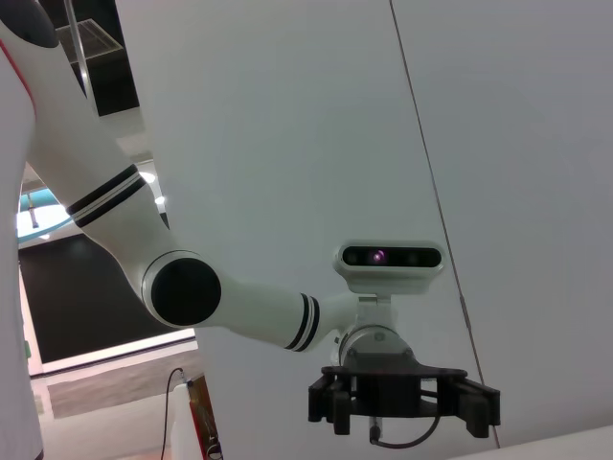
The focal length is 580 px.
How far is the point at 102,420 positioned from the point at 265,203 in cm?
319.0

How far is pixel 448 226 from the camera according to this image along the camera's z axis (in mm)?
780

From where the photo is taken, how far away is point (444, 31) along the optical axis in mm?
765

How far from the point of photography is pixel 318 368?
803 millimetres

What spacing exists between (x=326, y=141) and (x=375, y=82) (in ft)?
0.334

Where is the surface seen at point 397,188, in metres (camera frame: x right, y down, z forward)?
(0.115, -0.058, 0.785)

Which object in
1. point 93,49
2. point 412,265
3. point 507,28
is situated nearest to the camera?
point 412,265

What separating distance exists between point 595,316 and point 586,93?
11.25 inches

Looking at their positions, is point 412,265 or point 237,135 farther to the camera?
point 237,135

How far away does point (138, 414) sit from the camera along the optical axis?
11.391 feet

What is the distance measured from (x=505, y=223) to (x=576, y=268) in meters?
0.105

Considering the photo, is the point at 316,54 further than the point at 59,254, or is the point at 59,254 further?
the point at 59,254

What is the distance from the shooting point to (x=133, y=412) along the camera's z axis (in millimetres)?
3518

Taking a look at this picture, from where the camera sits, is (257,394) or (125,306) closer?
(257,394)

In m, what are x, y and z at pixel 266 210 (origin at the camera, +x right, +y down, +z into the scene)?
(-0.065, -0.030, 0.813)

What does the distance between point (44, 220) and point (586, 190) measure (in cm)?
463.8

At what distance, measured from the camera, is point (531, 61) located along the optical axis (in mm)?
751

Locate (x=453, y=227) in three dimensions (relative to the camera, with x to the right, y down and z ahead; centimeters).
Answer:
(18.8, -0.5, 77.9)

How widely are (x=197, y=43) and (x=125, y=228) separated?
1.339ft

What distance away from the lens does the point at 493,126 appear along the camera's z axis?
30.03 inches

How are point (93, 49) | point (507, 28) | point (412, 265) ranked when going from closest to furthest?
point (412, 265), point (507, 28), point (93, 49)

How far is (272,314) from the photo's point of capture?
56.3 centimetres

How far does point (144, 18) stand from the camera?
832 mm
